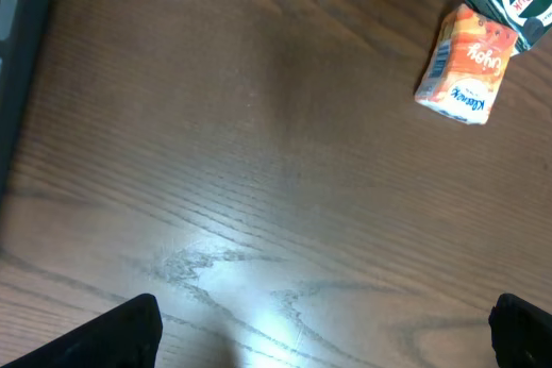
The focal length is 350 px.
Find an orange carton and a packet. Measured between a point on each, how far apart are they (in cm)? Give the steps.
Orange carton: at (458, 89), depth ~ 25.1 cm
Packet: at (531, 16), depth ~ 25.4 cm
Offset in the image plane ~ 7.9 cm
Depth offset = 25.4 - 25.1 = 0.3 cm
Straight-line distance = sqrt(offset in the image plane**2 + depth offset**2) = sqrt(7.9**2 + 0.3**2) = 7.9 cm
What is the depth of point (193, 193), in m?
0.265
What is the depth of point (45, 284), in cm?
25.7
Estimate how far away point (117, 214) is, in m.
0.258
